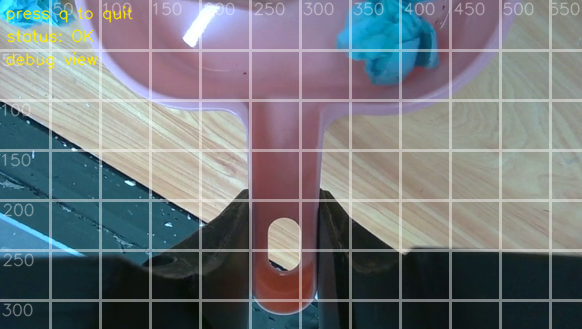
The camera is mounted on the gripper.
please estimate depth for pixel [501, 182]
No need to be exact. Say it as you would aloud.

Eighteen centimetres.

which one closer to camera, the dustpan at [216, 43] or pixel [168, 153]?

The dustpan at [216, 43].

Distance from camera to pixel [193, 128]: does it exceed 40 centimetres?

No.

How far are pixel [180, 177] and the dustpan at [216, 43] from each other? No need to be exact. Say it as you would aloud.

Twelve centimetres.

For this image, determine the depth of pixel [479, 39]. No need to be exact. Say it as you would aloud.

Ten centimetres.

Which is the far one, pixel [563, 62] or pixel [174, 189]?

Pixel [174, 189].

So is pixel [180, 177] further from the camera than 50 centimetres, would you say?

No.

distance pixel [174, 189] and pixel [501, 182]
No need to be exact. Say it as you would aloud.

Twenty centimetres.

